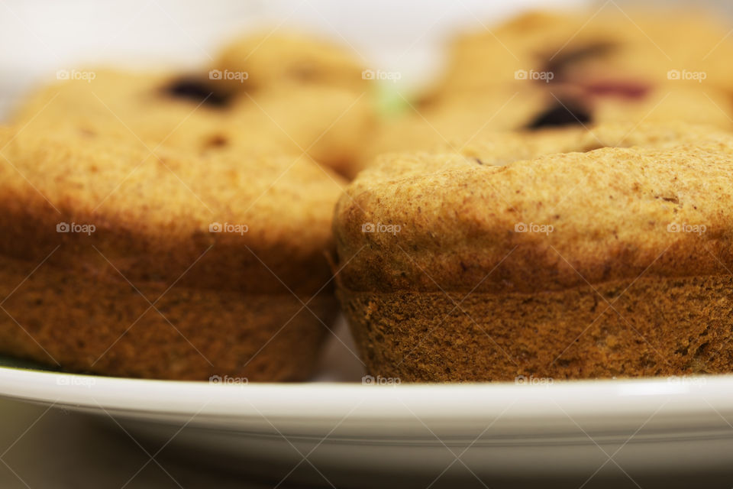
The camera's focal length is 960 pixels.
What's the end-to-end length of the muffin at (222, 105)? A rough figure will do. Estimated 7 centimeters.
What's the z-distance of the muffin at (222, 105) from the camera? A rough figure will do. 20 centimeters or so.
